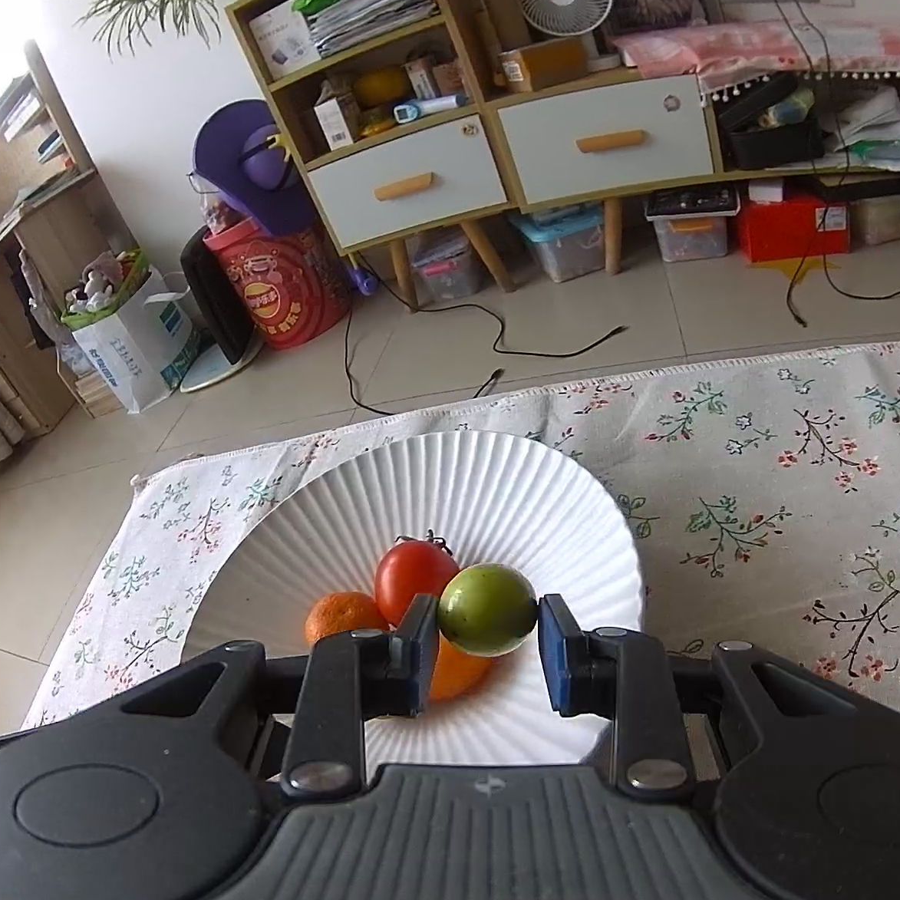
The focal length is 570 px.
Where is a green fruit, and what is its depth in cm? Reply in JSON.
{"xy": [489, 611], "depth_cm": 12.7}
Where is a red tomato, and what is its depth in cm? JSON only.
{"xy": [413, 565], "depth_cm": 23.1}
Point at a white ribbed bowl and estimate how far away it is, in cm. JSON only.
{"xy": [506, 499], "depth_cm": 25.7}
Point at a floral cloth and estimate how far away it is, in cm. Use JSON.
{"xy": [890, 517], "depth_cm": 21.6}
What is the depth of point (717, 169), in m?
0.87
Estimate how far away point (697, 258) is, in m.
1.03
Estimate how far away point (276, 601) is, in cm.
26.4
